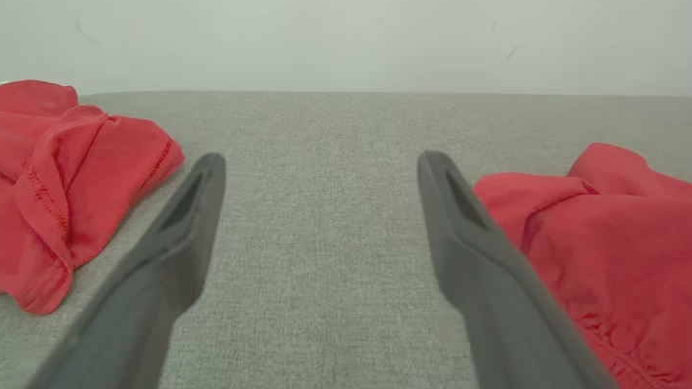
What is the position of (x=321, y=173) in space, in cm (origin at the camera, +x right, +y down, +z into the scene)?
(-1.8, -1.5, 33.8)

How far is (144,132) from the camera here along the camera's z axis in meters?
0.310

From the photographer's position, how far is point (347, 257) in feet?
0.894

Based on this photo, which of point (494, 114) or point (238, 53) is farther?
point (238, 53)

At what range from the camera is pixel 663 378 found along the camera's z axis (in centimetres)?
19.9

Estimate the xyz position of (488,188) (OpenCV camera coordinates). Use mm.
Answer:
(76, -4, 257)

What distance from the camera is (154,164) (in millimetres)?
306

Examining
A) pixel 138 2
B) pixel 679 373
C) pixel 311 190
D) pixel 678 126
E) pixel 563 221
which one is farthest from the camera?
pixel 138 2

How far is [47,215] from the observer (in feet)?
0.836

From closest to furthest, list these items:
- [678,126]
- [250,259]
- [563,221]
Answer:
[563,221], [250,259], [678,126]

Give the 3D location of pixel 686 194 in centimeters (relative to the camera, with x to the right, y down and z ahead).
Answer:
(19.0, 0.0, 26.9)

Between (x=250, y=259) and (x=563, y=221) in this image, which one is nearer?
(x=563, y=221)

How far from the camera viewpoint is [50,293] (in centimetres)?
23.6

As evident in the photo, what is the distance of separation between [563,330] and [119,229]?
0.907ft

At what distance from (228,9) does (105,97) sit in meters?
0.197

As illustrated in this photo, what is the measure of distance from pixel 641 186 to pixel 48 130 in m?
0.357

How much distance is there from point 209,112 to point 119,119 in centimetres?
13.6

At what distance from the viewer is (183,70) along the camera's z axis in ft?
2.050

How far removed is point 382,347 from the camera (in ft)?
0.757

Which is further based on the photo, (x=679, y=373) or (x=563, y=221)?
(x=563, y=221)

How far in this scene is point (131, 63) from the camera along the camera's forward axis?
2.015 feet

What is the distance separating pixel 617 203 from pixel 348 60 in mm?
456

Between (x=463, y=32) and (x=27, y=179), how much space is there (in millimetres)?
544
